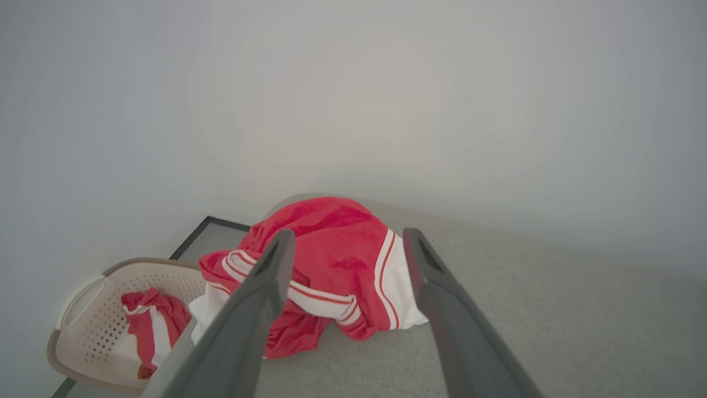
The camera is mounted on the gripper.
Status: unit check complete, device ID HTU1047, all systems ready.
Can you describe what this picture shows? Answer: Two gripper fingers reach over a grey surface with a crumpled red and white garment on it, beside a beige basket and in front of a plain pale wall.
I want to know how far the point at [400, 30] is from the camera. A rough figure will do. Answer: 399 millimetres
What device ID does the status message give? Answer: HTU1047
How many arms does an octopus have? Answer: Eight arms
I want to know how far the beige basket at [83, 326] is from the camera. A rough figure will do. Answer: 497 millimetres
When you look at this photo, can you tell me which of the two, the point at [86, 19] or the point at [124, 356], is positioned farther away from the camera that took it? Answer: the point at [124, 356]
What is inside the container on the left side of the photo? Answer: A piece of red and white fabric is in it.
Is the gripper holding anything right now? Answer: The gripper's jaws are open and don't appear to be holding anything.
